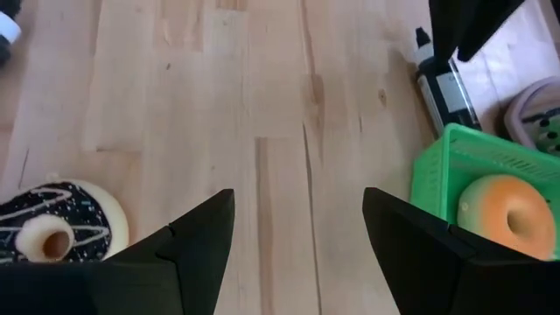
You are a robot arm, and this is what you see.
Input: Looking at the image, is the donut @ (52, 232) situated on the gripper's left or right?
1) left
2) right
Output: 1) left
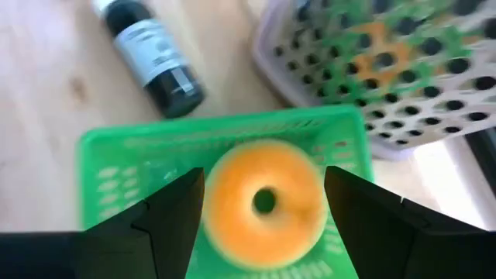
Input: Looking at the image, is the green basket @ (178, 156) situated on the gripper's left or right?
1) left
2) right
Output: 1) left
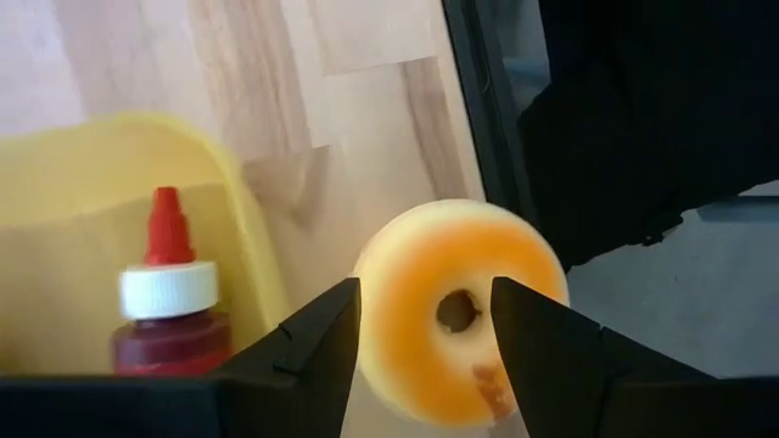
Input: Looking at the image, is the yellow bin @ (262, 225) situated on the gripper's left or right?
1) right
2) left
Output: 2) left
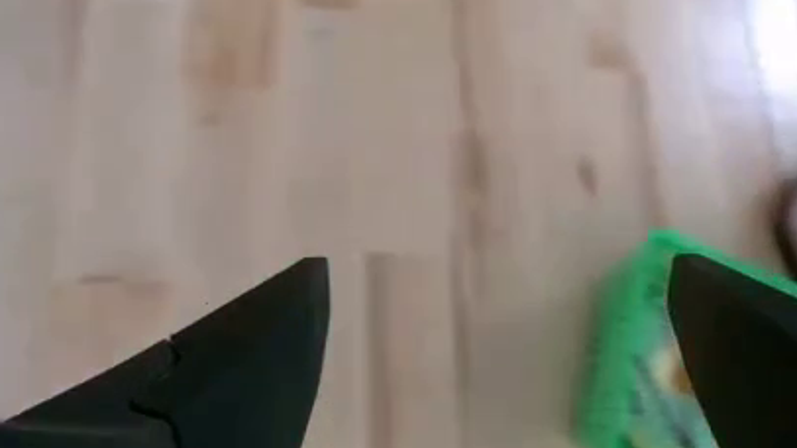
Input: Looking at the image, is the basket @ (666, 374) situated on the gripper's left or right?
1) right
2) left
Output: 1) right
